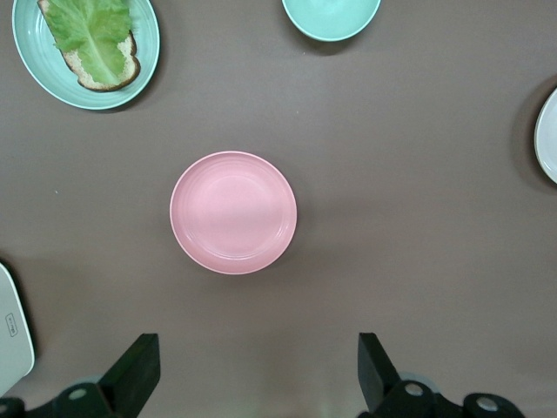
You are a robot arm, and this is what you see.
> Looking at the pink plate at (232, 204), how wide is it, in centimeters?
19.8 cm.
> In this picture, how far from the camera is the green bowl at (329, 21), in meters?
0.475 m.
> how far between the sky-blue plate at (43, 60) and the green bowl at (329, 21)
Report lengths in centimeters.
41.6 cm.
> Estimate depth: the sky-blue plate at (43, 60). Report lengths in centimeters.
48.6 cm.
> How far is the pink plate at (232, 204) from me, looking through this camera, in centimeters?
54.8 cm.
